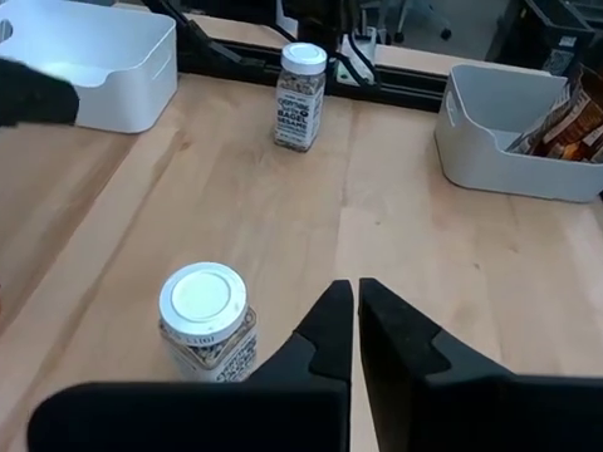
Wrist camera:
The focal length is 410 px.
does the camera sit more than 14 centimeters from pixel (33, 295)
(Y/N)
Y.
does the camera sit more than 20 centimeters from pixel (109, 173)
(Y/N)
Y.
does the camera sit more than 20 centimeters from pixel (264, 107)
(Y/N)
Y.
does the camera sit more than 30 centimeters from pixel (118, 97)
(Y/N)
Y.
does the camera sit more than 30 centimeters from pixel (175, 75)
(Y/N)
Y.
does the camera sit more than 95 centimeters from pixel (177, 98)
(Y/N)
N.
